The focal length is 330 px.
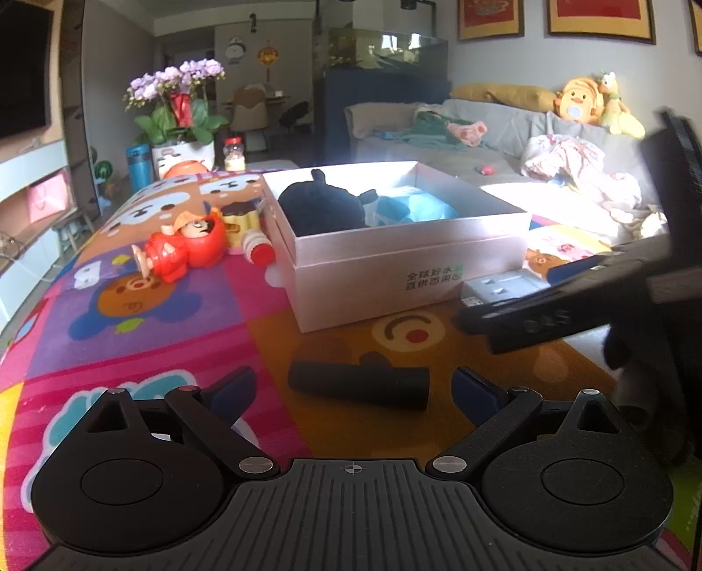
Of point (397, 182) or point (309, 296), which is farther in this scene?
point (397, 182)

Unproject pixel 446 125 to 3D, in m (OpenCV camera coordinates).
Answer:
(0.492, -0.857, 1.505)

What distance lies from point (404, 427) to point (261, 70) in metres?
5.856

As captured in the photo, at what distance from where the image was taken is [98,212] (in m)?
2.056

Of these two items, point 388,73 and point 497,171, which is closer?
point 497,171

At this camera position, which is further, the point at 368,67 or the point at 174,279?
the point at 368,67

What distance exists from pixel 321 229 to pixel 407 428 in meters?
0.173

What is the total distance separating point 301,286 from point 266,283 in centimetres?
8.0

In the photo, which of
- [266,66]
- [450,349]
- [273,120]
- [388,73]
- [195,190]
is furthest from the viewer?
[266,66]

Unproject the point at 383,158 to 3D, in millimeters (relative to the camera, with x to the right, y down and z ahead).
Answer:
(162, -681, 1595)

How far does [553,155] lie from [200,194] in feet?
3.685

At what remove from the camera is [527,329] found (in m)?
0.135

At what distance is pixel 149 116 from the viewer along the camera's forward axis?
93.6cm

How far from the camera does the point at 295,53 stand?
432.7cm

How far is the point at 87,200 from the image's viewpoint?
6.205 feet

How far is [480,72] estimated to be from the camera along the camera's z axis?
1.740m

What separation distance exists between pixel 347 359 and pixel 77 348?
21.0cm

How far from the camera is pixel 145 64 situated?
10.589 ft

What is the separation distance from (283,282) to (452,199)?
0.201 meters

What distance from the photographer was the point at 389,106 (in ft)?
6.092

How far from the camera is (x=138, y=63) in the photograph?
295.3 centimetres

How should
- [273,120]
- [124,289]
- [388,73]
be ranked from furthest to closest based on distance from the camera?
1. [273,120]
2. [388,73]
3. [124,289]

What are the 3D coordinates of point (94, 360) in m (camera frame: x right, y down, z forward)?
(-0.185, 0.050, 0.179)
